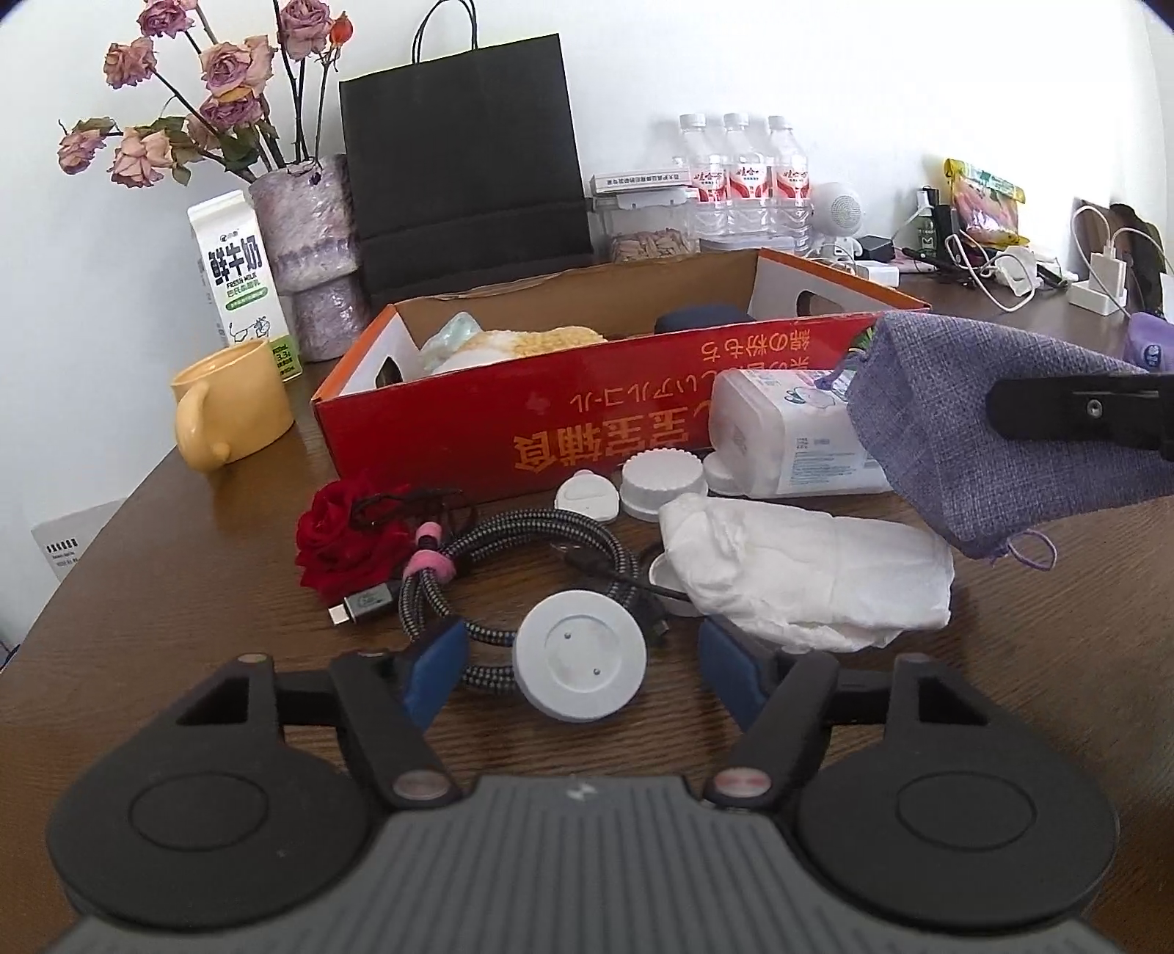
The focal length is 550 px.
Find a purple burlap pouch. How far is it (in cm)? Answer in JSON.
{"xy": [976, 414], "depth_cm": 13.8}
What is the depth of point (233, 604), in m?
0.224
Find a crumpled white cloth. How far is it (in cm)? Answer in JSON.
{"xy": [808, 579], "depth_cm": 16.2}
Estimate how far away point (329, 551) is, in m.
0.208
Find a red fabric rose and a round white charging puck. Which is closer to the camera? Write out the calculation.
Red fabric rose: at (343, 542), depth ≈ 20.8 cm
Round white charging puck: at (579, 665), depth ≈ 15.4 cm
Compare the depths: 15.4 < 20.8
Closer: round white charging puck
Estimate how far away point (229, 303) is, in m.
0.470
